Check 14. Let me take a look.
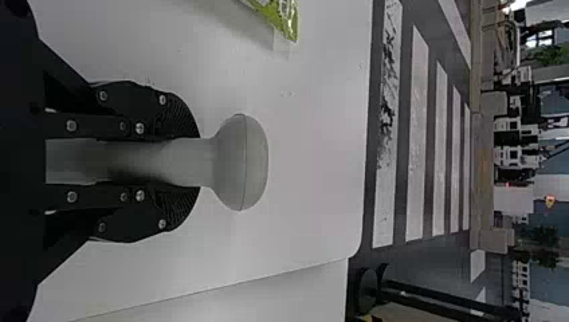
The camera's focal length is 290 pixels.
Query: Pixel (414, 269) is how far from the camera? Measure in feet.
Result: approximately 9.8 ft
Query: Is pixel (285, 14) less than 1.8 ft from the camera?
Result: yes
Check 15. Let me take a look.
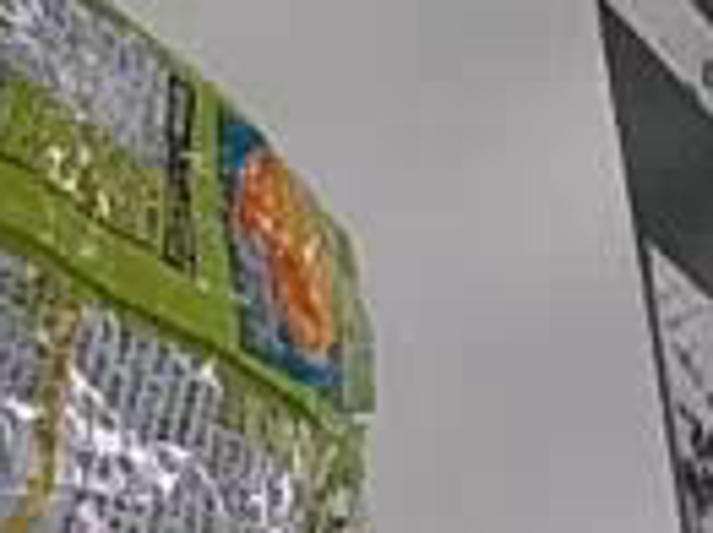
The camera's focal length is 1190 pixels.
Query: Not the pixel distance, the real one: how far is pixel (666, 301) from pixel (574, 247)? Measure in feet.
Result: approximately 7.8 ft
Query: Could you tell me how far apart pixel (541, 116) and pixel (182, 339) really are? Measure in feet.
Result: approximately 1.3 ft
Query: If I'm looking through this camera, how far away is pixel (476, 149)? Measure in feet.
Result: approximately 1.8 ft
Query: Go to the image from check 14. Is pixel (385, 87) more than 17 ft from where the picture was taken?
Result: no
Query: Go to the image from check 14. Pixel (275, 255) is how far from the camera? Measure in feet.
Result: approximately 1.1 ft
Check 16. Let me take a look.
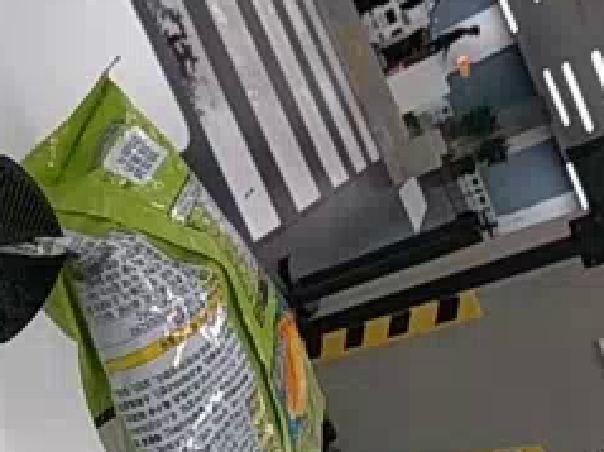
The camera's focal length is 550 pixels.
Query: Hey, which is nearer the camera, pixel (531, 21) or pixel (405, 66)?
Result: pixel (405, 66)
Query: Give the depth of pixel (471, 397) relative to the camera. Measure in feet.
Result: approximately 7.1 ft
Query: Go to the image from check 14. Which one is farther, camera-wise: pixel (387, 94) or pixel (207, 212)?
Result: pixel (387, 94)
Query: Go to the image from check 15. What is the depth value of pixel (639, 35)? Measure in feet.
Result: approximately 11.5 ft
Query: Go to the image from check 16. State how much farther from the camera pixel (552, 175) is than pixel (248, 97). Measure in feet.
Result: approximately 34.7 ft
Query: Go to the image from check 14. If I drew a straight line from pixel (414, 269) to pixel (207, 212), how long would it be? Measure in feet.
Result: approximately 10.5 ft
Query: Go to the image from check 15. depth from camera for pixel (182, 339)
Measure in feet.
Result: approximately 0.8 ft
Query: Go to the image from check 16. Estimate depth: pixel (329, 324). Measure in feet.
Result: approximately 4.8 ft
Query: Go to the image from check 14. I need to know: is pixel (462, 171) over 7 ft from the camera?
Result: yes
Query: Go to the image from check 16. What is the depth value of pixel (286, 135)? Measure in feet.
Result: approximately 11.4 ft
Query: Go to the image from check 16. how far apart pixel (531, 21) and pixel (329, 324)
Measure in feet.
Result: approximately 36.1 ft
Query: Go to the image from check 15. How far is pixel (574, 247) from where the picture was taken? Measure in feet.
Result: approximately 1.9 ft
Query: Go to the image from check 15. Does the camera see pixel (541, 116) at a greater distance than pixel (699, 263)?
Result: no
